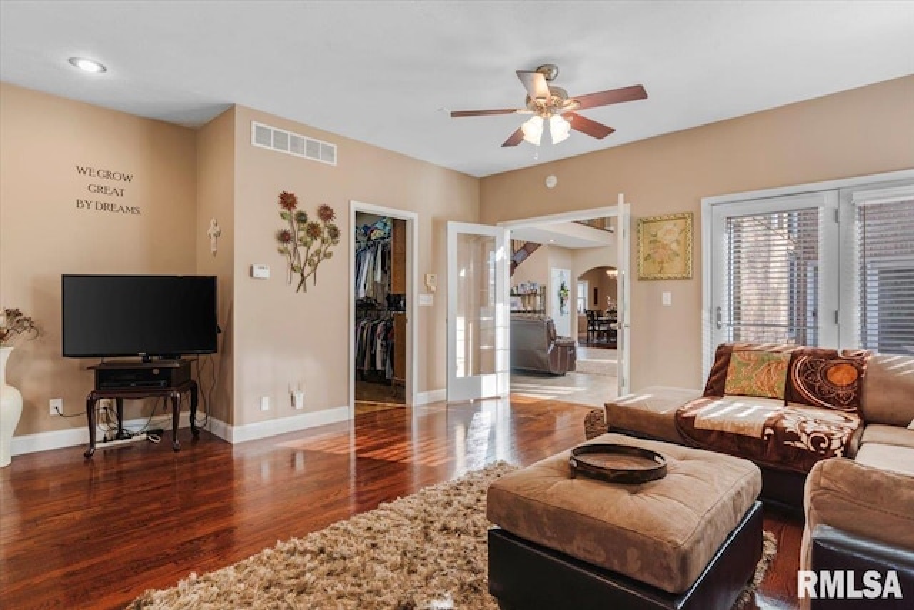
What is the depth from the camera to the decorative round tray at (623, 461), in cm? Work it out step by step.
Edge pixels: (568, 458), (667, 470)
Physical size across the view ≈ 39.6 cm
Size in pixels = √((667 - 568)² + (470 - 458)²) = 100 px
Focal length ≈ 470 px
Depth = focal length · physical size / size in pixels = 470 · 39.6 / 100 = 186.1 cm
